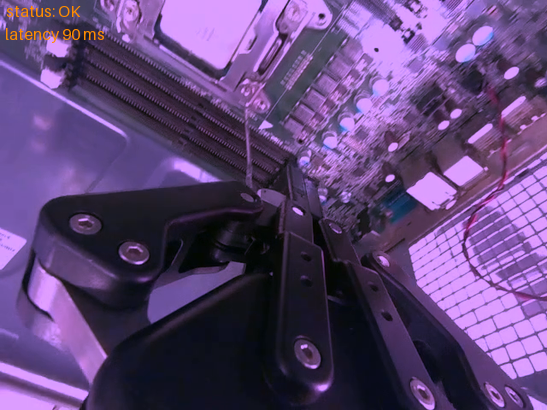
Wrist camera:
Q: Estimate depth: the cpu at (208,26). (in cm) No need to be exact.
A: 17
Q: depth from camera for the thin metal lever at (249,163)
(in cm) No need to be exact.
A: 22
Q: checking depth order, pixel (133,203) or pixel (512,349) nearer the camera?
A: pixel (133,203)
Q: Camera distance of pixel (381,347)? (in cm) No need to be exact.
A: 7
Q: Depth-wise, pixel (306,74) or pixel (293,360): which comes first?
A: pixel (293,360)
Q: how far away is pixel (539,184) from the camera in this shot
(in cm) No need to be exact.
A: 15
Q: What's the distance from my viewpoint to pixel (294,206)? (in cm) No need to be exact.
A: 12
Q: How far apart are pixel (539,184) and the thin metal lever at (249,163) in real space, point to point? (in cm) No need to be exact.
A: 15
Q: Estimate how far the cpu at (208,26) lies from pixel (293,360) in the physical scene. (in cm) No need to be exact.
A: 16
